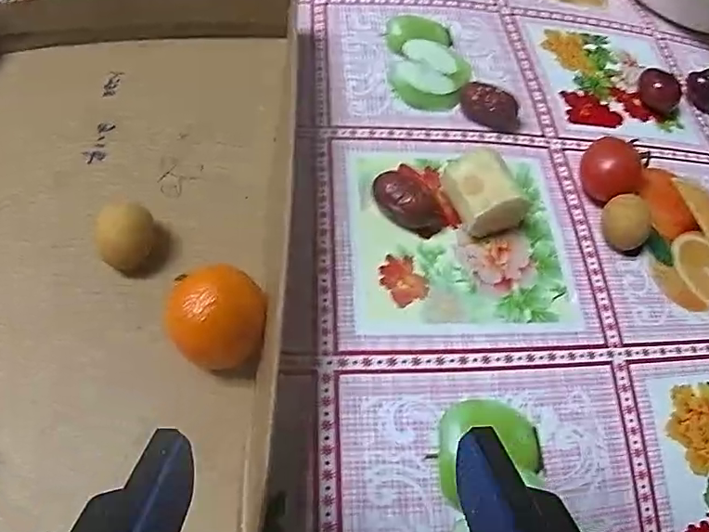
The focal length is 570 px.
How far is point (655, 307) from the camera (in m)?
0.231
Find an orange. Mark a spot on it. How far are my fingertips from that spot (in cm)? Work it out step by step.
Where the fingertips would meet: at (321, 441), depth ≈ 13.1 cm
Orange: at (214, 305), depth ≈ 18.6 cm
Forward = object depth − fingertip depth = 18.6 − 13.1 = 5.5 cm
Right of the fingertips ≈ -3.5 cm
Down from the fingertips ≈ -3.0 cm
Total distance = √(forward² + right² + down²) = √(5.5² + (-3.5)² + (-3.0)²) = 7.2 cm
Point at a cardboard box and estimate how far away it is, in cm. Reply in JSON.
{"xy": [158, 96], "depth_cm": 28.1}
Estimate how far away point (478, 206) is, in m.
0.229
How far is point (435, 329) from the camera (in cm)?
22.4
